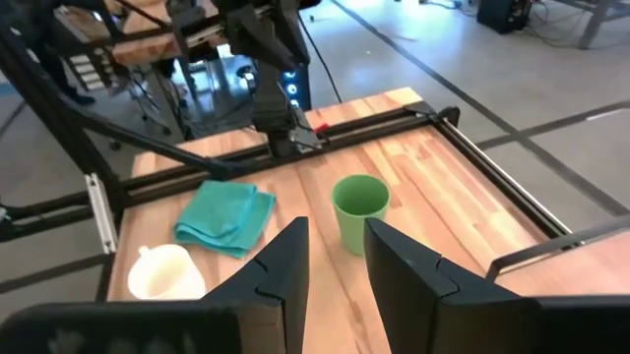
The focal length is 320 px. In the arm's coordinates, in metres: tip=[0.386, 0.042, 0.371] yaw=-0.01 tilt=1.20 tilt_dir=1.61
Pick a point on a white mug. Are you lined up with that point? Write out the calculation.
White mug: at (165, 273)
Where the gripper would land if lowered straight down: below the picture
Gap right in the picture ≈ -0.272 m
Gap up in the picture ≈ 0.185 m
Picture right, in the arm's axes = (cos(yaw), sin(yaw)) = (cos(-0.01), sin(-0.01)) = (1.000, -0.010)
Picture up, in the arm's axes = (-sin(yaw), cos(yaw)) = (0.010, 1.000)
Move = gap right * picture right + gap up * picture up = -0.272 * (1.000, -0.010) + 0.185 * (0.010, 1.000) = (-0.270, 0.188) m
Goal = tip + move = (0.386, 0.042) + (-0.270, 0.188) = (0.116, 0.230) m
Distance to move = sqrt((-0.270)^2 + 0.188^2) = 0.329 m
Lined up (within 0.02 m)? 0.329 >= 0.02, so no
